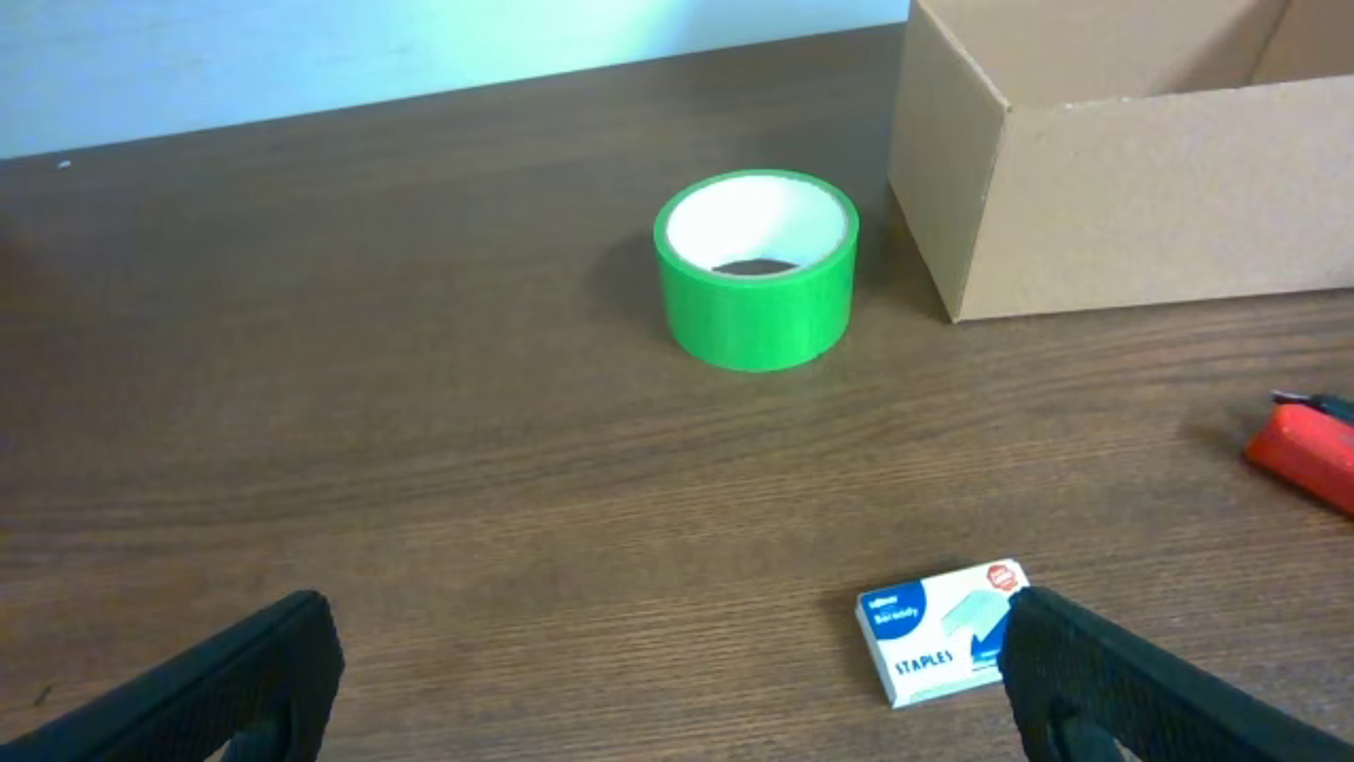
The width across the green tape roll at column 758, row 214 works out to 8.2 centimetres.
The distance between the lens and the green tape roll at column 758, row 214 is 34.3 centimetres.
